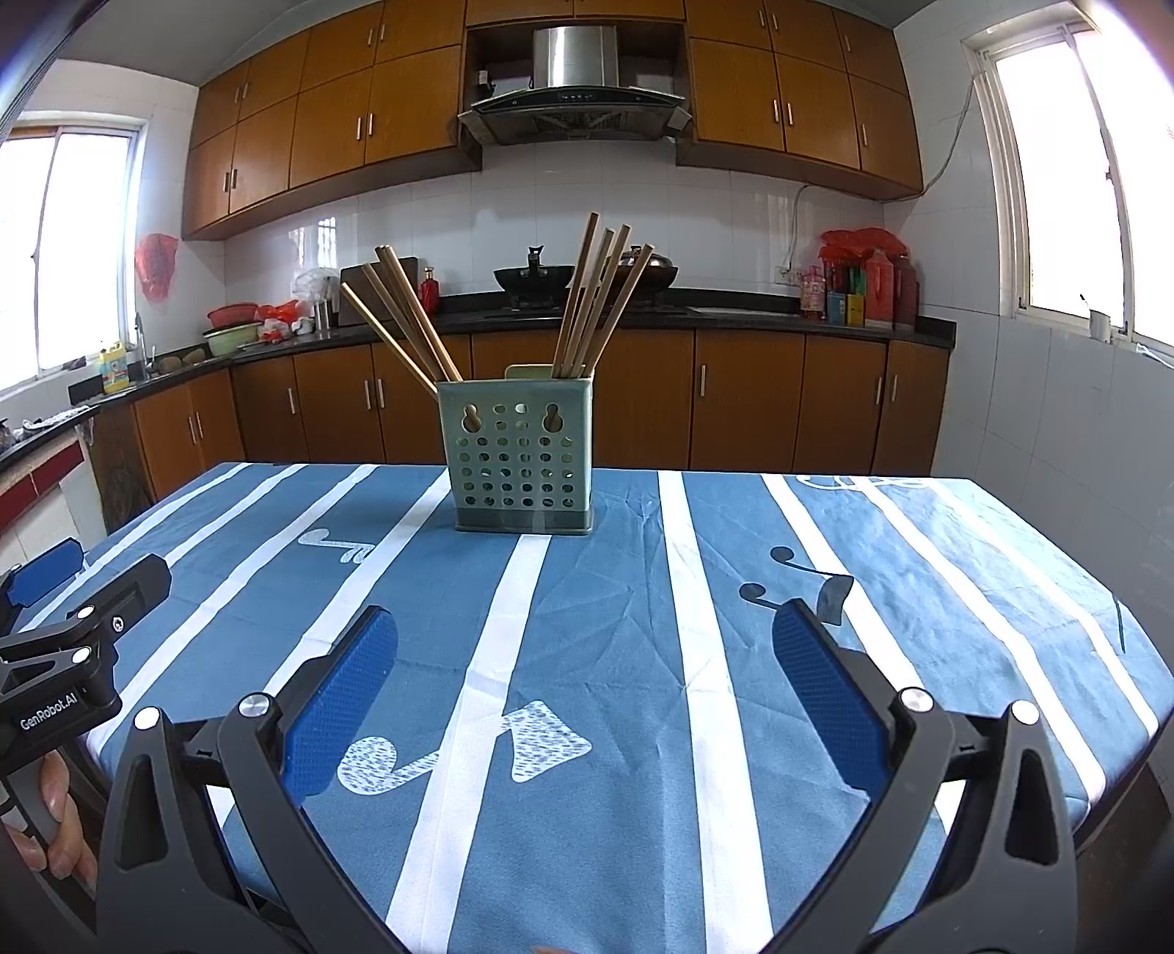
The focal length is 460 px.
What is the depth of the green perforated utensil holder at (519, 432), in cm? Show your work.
Physical size ~ 12.5 cm
Opposite edges: (446, 450), (591, 449)
Size in the image = sqrt((591 - 446)**2 + (450 - 449)**2) = 145 px
Depth = focal length * physical size / size in the image = 460 * 12.5 / 145 = 39.7 cm
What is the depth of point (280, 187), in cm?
132.4
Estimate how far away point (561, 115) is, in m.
1.321
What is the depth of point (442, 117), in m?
1.258
